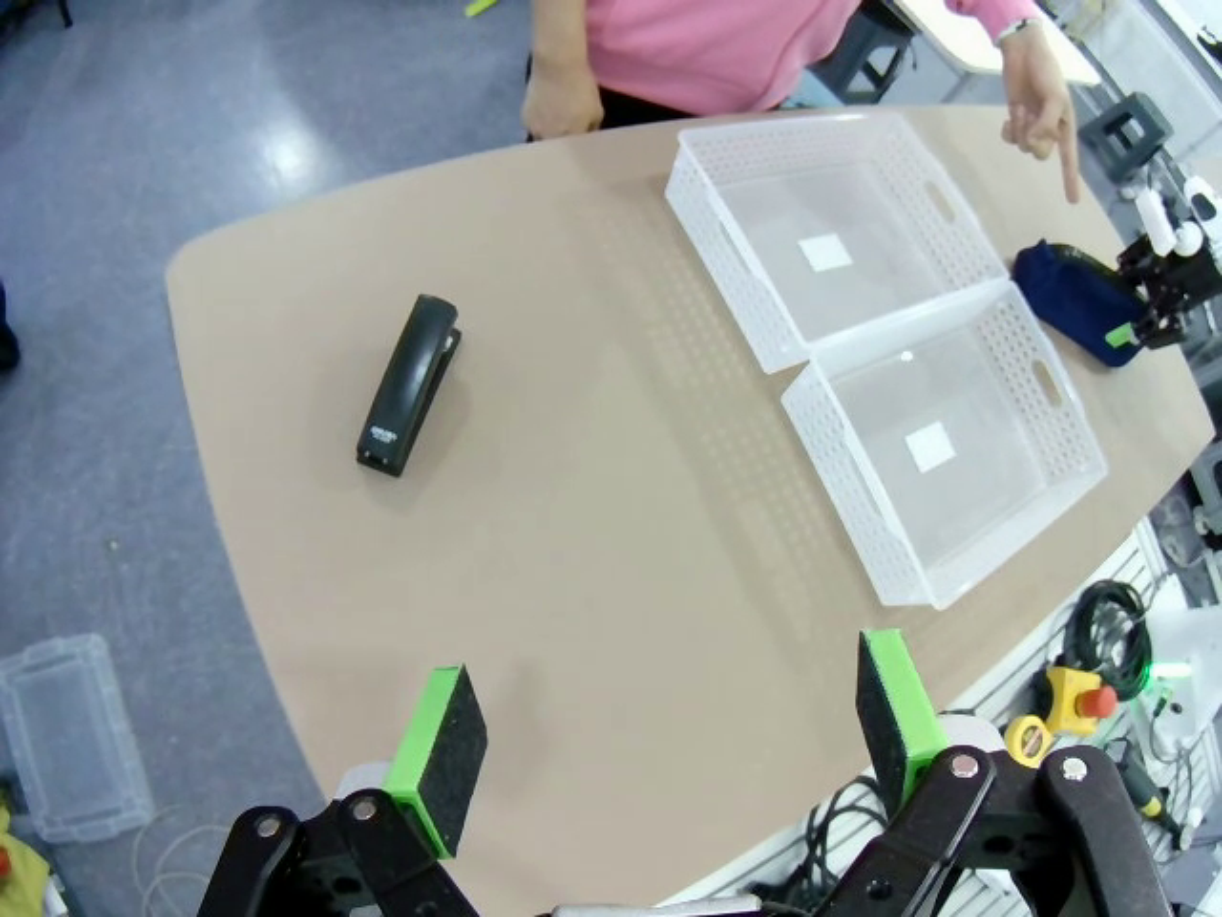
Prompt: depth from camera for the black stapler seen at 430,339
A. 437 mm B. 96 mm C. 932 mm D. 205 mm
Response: A. 437 mm

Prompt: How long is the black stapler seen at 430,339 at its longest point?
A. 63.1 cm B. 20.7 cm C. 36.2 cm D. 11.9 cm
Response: D. 11.9 cm

